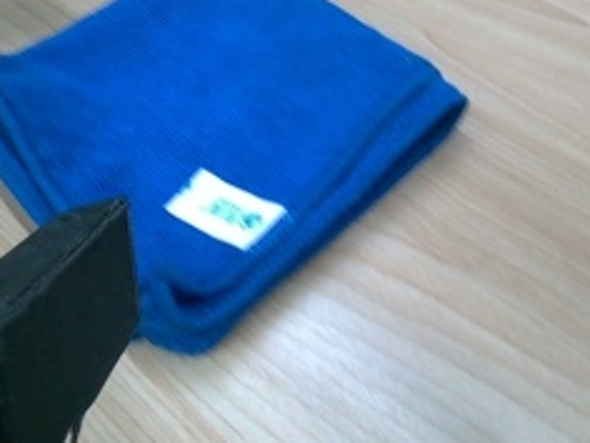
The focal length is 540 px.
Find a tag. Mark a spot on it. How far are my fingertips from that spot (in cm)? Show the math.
Where the fingertips would meet: pixel (369, 226), depth ≈ 11.2 cm
Tag: pixel (211, 203), depth ≈ 18.3 cm
Ahead = object depth − fingertip depth = 18.3 − 11.2 = 7.1 cm
Right of the fingertips ≈ -4.7 cm
Down from the fingertips ≈ -0.2 cm
Distance = √(ahead² + right² + down²) = √(7.1² + (-4.7)² + (-0.2)²) = 8.5 cm
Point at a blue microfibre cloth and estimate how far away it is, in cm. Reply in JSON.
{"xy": [218, 103], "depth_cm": 21.3}
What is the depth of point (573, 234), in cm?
18.6
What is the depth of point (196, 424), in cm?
15.5
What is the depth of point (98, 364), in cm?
8.0
